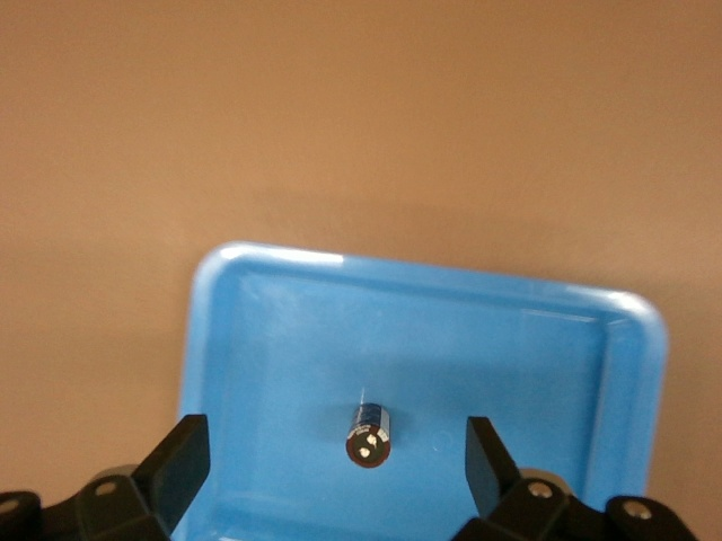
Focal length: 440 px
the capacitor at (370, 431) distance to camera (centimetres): 28.6
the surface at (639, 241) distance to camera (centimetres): 32.0
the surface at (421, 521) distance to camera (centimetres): 33.4
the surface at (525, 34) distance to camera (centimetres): 31.9
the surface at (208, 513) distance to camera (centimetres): 33.9
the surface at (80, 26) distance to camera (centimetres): 33.4
